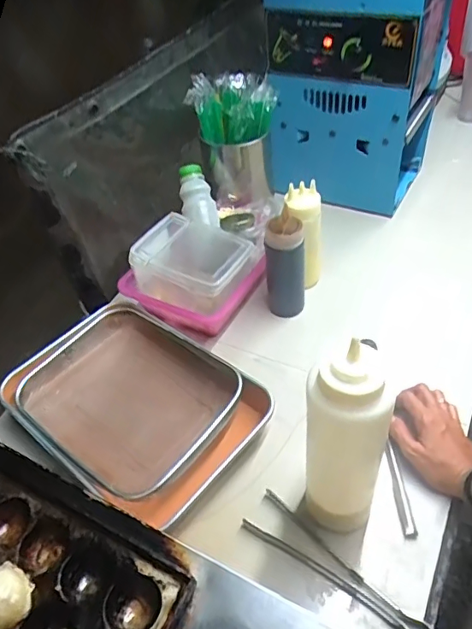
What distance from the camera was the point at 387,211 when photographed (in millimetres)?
1111

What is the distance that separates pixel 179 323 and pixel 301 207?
0.857 feet

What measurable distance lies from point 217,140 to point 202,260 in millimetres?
211

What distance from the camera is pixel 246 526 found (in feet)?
1.90

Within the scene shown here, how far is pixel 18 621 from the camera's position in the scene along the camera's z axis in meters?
0.36

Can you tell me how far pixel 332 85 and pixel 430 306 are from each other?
117.4cm

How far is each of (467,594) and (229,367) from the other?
101.5 cm

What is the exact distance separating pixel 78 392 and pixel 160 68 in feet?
1.82

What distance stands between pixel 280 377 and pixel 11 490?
1.322 ft

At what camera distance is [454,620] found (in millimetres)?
1205

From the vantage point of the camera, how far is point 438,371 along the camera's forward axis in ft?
6.64

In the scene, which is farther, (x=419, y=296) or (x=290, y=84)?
(x=419, y=296)

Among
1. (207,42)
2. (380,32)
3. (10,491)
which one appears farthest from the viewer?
(207,42)

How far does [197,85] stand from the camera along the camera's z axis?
854 millimetres

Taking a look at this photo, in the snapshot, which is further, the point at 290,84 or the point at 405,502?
the point at 290,84

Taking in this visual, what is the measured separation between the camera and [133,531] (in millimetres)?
403

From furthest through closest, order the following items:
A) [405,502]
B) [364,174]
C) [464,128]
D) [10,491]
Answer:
[464,128], [364,174], [405,502], [10,491]

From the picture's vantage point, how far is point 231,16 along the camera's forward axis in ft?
3.02

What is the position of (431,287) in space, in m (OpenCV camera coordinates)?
(0.678, -0.094, 1.746)

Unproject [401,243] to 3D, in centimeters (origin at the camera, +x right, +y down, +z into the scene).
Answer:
(51.2, -21.8, 155.5)

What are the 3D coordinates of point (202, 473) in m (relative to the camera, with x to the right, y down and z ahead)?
(-0.044, 0.208, 0.657)

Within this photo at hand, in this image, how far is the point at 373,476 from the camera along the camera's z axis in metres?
0.55
